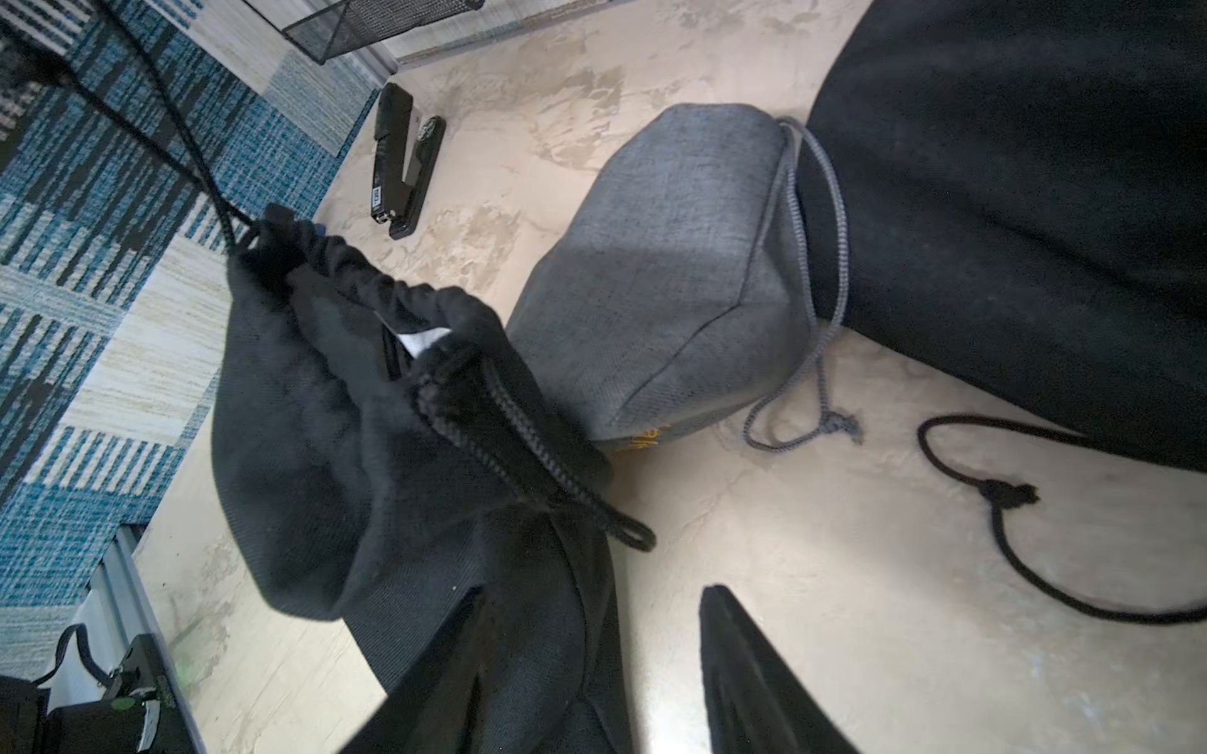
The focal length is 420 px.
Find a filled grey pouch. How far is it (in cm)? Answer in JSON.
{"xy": [672, 262], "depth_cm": 21.1}
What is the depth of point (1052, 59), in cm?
13.4
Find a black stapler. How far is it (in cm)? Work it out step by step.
Position in the image: (398, 163)
Edges: (400, 237), (412, 96)
Size in the image = √((412 - 400)² + (237 - 96)²) = 142 px
Actual size ≈ 15.6 cm
Distance = focal length · actual size / size in the image = 420 · 15.6 / 142 = 46.1 cm
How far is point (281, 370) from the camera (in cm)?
12.6
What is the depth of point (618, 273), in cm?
21.9
